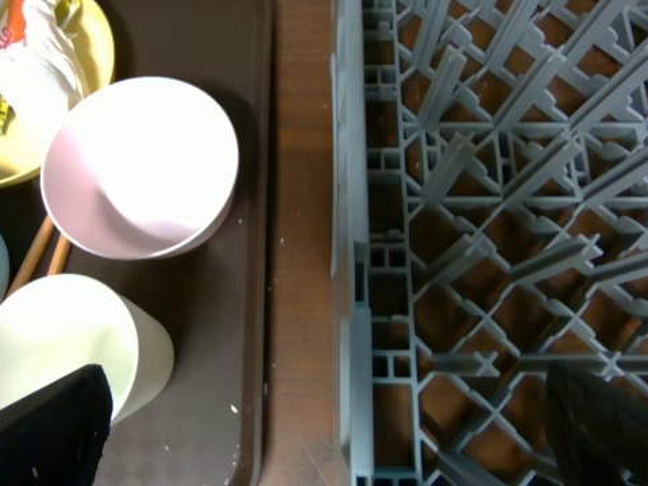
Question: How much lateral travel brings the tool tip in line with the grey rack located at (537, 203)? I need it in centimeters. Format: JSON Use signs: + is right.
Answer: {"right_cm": 14.3}

